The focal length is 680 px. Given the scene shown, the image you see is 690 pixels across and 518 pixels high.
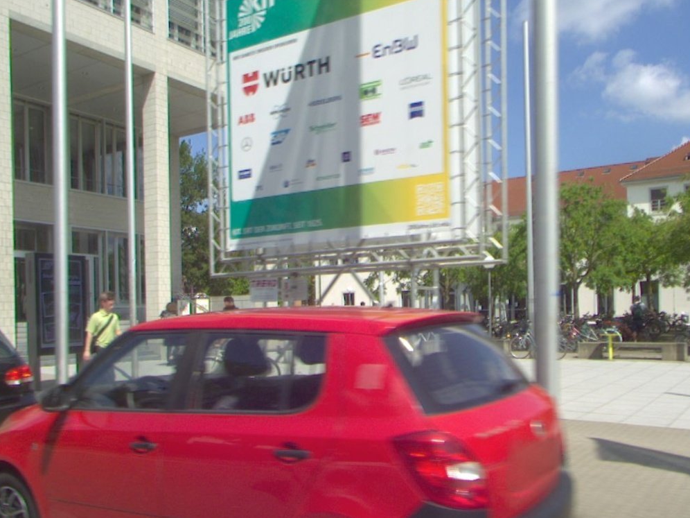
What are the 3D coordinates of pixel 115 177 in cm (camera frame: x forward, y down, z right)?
(2804, -314, -932)

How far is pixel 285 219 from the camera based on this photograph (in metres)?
7.96

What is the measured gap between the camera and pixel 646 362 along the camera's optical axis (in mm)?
19652

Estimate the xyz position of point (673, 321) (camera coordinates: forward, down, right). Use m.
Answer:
(36.86, 3.27, 17.91)

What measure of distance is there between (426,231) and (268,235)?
2.04m

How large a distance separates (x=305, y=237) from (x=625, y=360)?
15869mm

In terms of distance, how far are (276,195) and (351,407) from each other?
17.9ft

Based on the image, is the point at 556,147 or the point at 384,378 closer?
the point at 384,378

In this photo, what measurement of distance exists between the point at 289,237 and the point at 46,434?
4391mm

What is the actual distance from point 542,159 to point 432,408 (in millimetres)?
2376

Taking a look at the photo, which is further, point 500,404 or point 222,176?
point 222,176

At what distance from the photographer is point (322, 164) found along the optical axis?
25.4ft

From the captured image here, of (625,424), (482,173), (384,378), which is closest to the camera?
(384,378)

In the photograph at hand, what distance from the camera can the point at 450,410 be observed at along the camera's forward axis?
2800 millimetres

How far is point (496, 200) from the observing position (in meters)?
7.32

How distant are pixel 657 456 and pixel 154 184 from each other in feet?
61.4

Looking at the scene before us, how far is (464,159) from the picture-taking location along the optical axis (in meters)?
6.79

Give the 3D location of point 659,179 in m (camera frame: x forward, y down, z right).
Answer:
(53.65, -5.85, 24.46)

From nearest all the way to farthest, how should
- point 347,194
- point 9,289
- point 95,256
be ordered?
point 347,194 < point 9,289 < point 95,256

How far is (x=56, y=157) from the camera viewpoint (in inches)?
298

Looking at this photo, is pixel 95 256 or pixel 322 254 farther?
pixel 95 256

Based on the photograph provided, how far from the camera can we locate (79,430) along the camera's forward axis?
365 cm

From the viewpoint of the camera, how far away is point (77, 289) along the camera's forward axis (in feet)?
45.1
